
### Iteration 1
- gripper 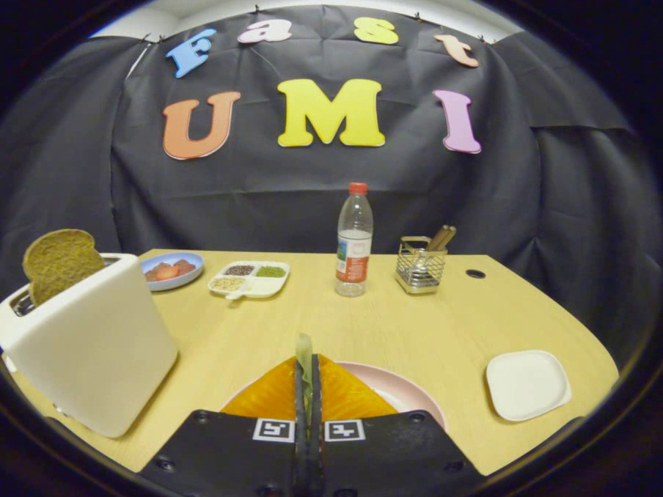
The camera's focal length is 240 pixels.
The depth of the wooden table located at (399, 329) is 33 centimeters.

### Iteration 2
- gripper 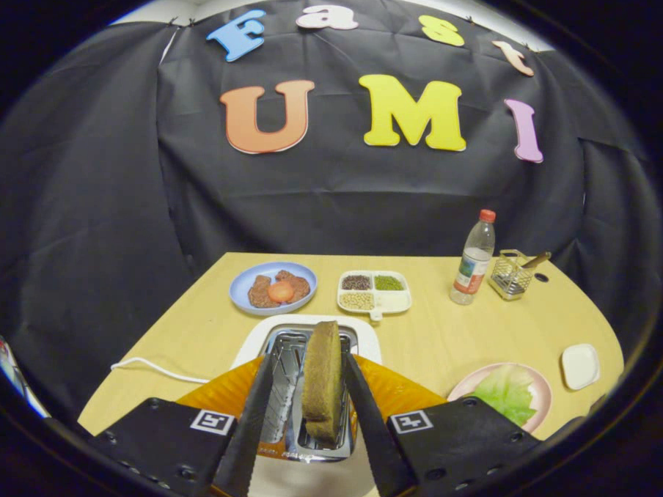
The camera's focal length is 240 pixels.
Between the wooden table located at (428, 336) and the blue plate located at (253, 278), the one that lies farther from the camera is the blue plate.
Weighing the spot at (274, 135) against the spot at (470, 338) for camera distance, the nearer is the spot at (470, 338).
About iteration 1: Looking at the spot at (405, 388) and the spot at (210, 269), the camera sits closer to the spot at (405, 388).

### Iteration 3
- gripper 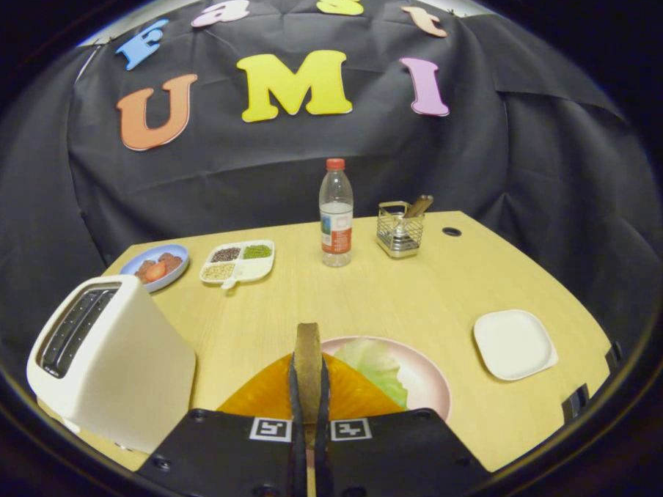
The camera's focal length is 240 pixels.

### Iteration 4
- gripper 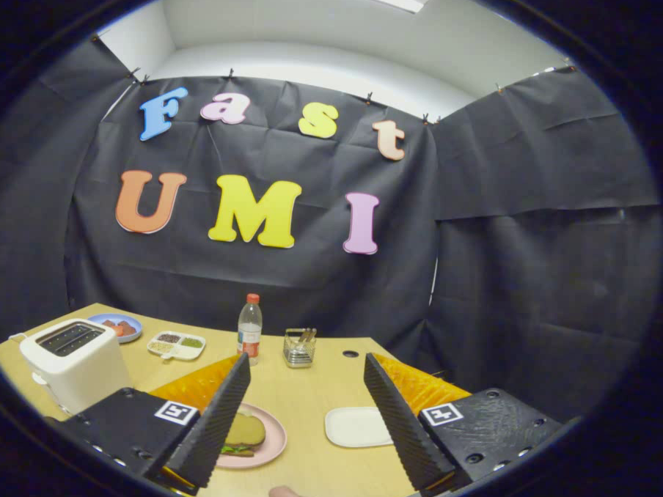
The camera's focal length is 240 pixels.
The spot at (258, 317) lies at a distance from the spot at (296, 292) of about 39 centimeters.
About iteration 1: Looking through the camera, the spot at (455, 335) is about 31 centimeters away.
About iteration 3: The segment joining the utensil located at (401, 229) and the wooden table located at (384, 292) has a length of 16 centimeters.
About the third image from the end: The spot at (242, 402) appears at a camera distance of 8 centimeters.
